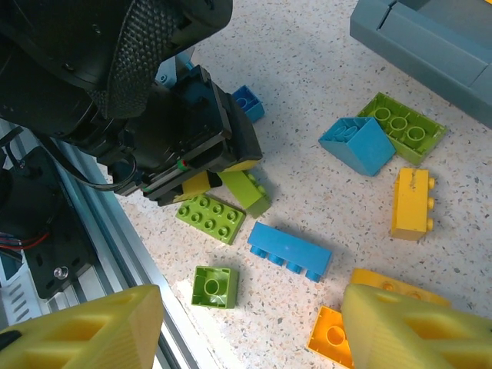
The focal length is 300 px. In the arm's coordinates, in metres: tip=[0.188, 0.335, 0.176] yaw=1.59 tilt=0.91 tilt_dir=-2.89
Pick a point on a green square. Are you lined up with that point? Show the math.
Green square: pixel (214, 286)
Where the gripper would land, going straight down: (309, 313)
Gap right in the picture ≈ -0.076 m
Gap up in the picture ≈ 0.021 m
Picture right, in the arm's axes = (cos(yaw), sin(yaw)) = (cos(1.59), sin(1.59)) = (-0.019, 1.000)
Picture up, in the arm's axes = (-sin(yaw), cos(yaw)) = (-1.000, -0.019)
Move = gap right × picture right + gap up × picture up = -0.076 × (-0.019, 1.000) + 0.021 × (-1.000, -0.019) = (-0.020, -0.076) m
Target = tip + move = (0.188, 0.335) + (-0.020, -0.076) = (0.168, 0.259) m
Length of the move = √((-0.020)² + (-0.076)²) = 0.079 m
Lined up (within 0.02 m)? 0.079 ≥ 0.02, so no
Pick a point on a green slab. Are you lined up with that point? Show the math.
Green slab: pixel (403, 127)
Where the gripper would land, going straight down: (309, 313)
Gap right in the picture ≈ 0.093 m
Gap up in the picture ≈ 0.140 m
Picture right, in the arm's axes = (cos(yaw), sin(yaw)) = (cos(1.59), sin(1.59)) = (-0.019, 1.000)
Picture up, in the arm's axes = (-sin(yaw), cos(yaw)) = (-1.000, -0.019)
Move = gap right × picture right + gap up × picture up = 0.093 × (-0.019, 1.000) + 0.140 × (-1.000, -0.019) = (-0.142, 0.090) m
Target = tip + move = (0.188, 0.335) + (-0.142, 0.090) = (0.046, 0.425) m
Length of the move = √((-0.142)² + 0.090²) = 0.168 m
Lined up (within 0.02 m)? 0.168 ≥ 0.02, so no
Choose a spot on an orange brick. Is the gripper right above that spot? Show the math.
Orange brick: pixel (330, 336)
Where the gripper would land, going straight down: (309, 313)
Gap right in the picture ≈ 0.016 m
Gap up in the picture ≈ -0.016 m
Picture right, in the arm's axes = (cos(yaw), sin(yaw)) = (cos(1.59), sin(1.59)) = (-0.019, 1.000)
Picture up, in the arm's axes = (-sin(yaw), cos(yaw)) = (-1.000, -0.019)
Move = gap right × picture right + gap up × picture up = 0.016 × (-0.019, 1.000) + (-0.016) × (-1.000, -0.019) = (0.016, 0.016) m
Target = tip + move = (0.188, 0.335) + (0.016, 0.016) = (0.204, 0.351) m
Length of the move = √(0.016² + 0.016²) = 0.023 m
Lined up (within 0.02 m)? 0.023 ≥ 0.02, so no
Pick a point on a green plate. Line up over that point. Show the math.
Green plate: pixel (207, 217)
Where the gripper would land, going straight down: (309, 313)
Gap right in the picture ≈ -0.085 m
Gap up in the picture ≈ 0.084 m
Picture right, in the arm's axes = (cos(yaw), sin(yaw)) = (cos(1.59), sin(1.59)) = (-0.019, 1.000)
Picture up, in the arm's axes = (-sin(yaw), cos(yaw)) = (-1.000, -0.019)
Move = gap right × picture right + gap up × picture up = -0.085 × (-0.019, 1.000) + 0.084 × (-1.000, -0.019) = (-0.082, -0.087) m
Target = tip + move = (0.188, 0.335) + (-0.082, -0.087) = (0.106, 0.248) m
Length of the move = √((-0.082)² + (-0.087)²) = 0.120 m
Lined up before moving (within 0.02 m)? 0.120 ≥ 0.02, so no
